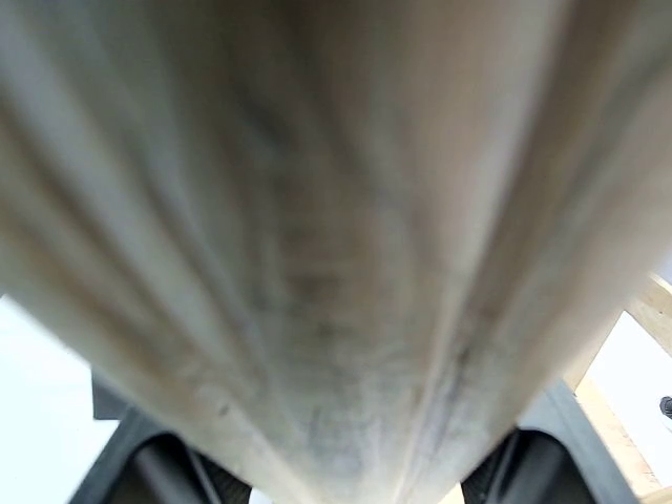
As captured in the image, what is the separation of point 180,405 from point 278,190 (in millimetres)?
45

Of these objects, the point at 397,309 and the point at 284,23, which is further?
the point at 397,309

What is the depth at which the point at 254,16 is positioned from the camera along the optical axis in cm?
4.8

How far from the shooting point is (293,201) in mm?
66

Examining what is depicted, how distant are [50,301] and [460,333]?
81 millimetres

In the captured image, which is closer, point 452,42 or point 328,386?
point 452,42

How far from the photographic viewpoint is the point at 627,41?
4.1 centimetres

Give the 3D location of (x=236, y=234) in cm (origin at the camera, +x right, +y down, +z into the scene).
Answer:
(-2.2, -0.7, 6.3)

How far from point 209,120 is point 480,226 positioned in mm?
43

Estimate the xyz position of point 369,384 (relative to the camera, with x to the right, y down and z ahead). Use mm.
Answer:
(5, 28, 78)

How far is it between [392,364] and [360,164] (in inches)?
1.80

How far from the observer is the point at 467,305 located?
61 millimetres

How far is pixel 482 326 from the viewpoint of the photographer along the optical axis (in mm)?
63

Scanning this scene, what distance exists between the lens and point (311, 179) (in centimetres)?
6.0

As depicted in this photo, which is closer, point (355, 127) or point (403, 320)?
point (355, 127)

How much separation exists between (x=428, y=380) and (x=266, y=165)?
0.054m

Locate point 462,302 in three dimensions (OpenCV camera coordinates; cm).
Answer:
(2.1, 0.7, 6.1)

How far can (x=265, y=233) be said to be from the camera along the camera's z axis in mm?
67

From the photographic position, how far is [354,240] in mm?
65

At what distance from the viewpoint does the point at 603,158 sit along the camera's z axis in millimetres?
46
